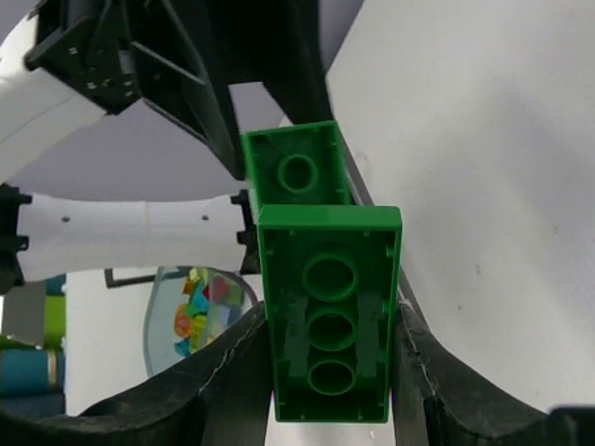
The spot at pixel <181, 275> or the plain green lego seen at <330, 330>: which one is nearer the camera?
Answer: plain green lego seen at <330, 330>
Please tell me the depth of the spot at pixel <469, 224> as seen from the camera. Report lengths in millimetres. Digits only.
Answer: 452
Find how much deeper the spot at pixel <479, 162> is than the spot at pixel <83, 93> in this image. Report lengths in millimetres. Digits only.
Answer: 119
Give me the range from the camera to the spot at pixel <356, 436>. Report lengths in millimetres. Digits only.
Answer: 582
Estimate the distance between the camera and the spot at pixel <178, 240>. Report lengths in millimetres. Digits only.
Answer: 502
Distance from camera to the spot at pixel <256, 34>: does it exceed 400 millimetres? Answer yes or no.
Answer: No.
